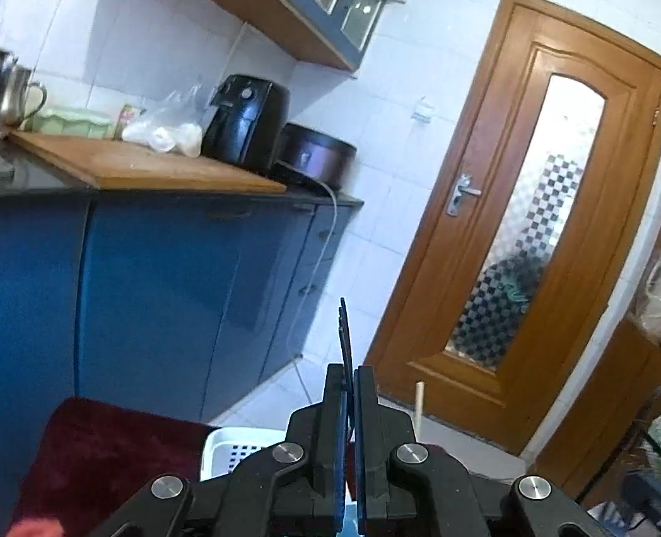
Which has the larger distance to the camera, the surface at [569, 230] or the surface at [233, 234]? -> the surface at [569, 230]
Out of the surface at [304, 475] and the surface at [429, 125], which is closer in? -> the surface at [304, 475]
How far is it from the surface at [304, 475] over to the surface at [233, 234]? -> roughly 0.9 m
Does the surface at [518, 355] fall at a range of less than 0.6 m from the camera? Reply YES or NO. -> NO
